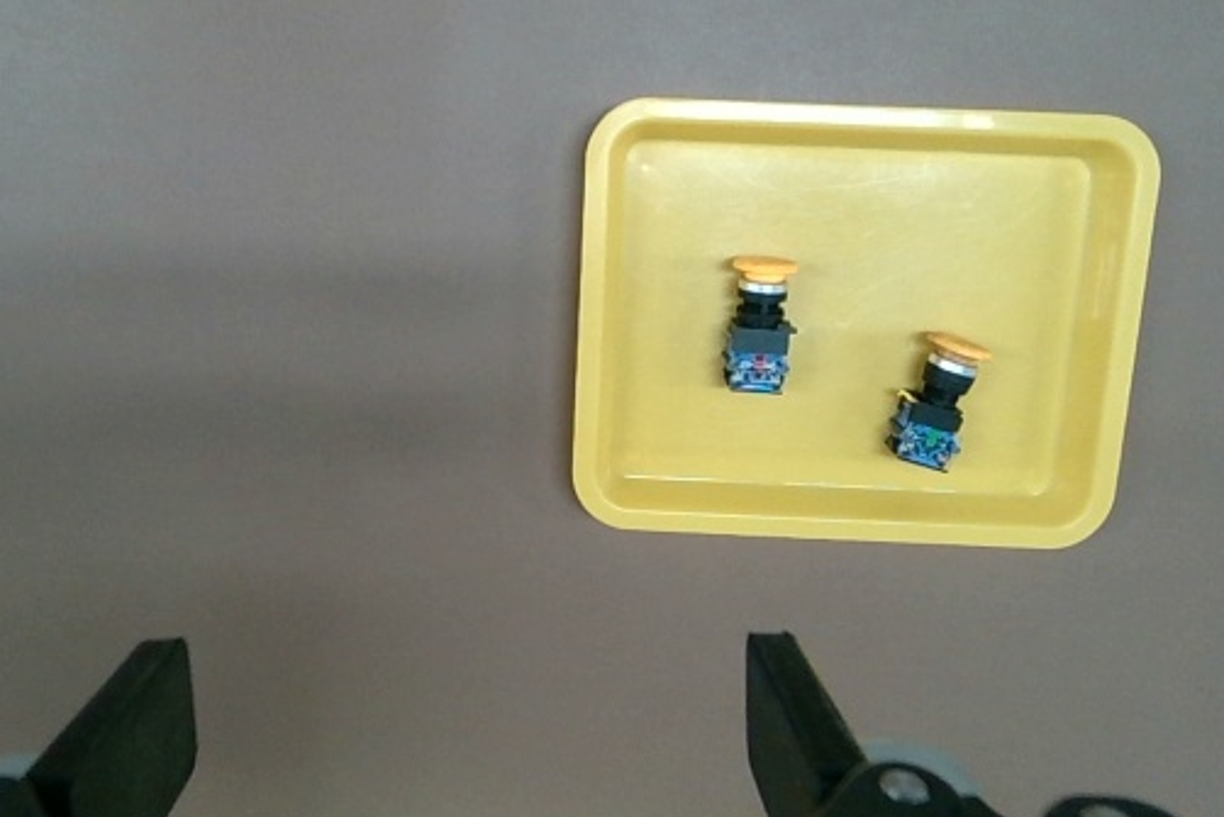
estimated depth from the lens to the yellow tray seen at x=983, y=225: 58 cm
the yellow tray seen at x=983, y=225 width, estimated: 34 cm
